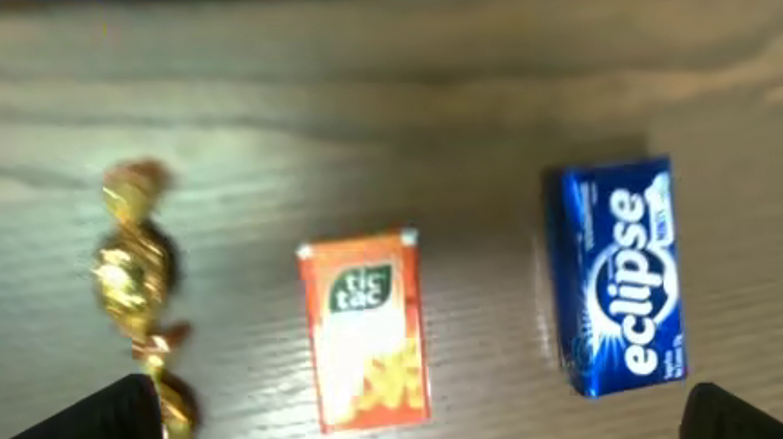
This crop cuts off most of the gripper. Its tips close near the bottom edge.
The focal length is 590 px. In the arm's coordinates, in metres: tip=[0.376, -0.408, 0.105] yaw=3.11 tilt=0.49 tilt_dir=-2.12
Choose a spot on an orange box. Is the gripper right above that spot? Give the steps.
Orange box: pixel (358, 271)
Spot straight below the gripper: (356, 305)
Offset right in the picture: about 0.001 m
Offset up in the picture: about 0.011 m
Picture right, in the arm's axes = (cos(yaw), sin(yaw)) = (cos(3.11), sin(3.11)) = (-1.000, 0.032)
Picture up, in the arm's axes = (-sin(yaw), cos(yaw)) = (-0.032, -1.000)
Move = offset right * picture right + offset up * picture up = 0.001 * (-1.000, 0.032) + 0.011 * (-0.032, -1.000) = (-0.001, -0.011) m
New position = tip + move = (0.376, -0.408) + (-0.001, -0.011) = (0.375, -0.419) m
Distance to move = sqrt((-0.001)^2 + (-0.011)^2) = 0.011 m
Lined up (within 0.02 m)? 0.011 < 0.02, so yes
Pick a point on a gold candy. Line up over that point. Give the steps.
Gold candy: pixel (134, 257)
Spot straight below the gripper: (356, 305)
Offset right in the picture: about -0.068 m
Offset up in the picture: about 0.015 m
Picture right, in the arm's axes = (cos(yaw), sin(yaw)) = (cos(3.11), sin(3.11)) = (-1.000, 0.032)
Picture up, in the arm's axes = (-sin(yaw), cos(yaw)) = (-0.032, -1.000)
Move = offset right * picture right + offset up * picture up = -0.068 * (-1.000, 0.032) + 0.015 * (-0.032, -1.000) = (0.068, -0.017) m
New position = tip + move = (0.376, -0.408) + (0.068, -0.017) = (0.444, -0.425) m
Distance to move = sqrt(0.068^2 + (-0.017)^2) = 0.070 m
Lined up to begin with (within 0.02 m)? 0.070 >= 0.02, so no
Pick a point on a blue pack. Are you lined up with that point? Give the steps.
Blue pack: pixel (608, 201)
Spot straight below the gripper: (356, 305)
Offset right in the picture: about 0.076 m
Offset up in the picture: about 0.033 m
Picture right, in the arm's axes = (cos(yaw), sin(yaw)) = (cos(3.11), sin(3.11)) = (-1.000, 0.032)
Picture up, in the arm's axes = (-sin(yaw), cos(yaw)) = (-0.032, -1.000)
Move = offset right * picture right + offset up * picture up = 0.076 * (-1.000, 0.032) + 0.033 * (-0.032, -1.000) = (-0.077, -0.031) m
New position = tip + move = (0.376, -0.408) + (-0.077, -0.031) = (0.299, -0.439) m
Distance to move = sqrt((-0.077)^2 + (-0.031)^2) = 0.083 m
Lined up (within 0.02 m)? 0.083 >= 0.02, so no
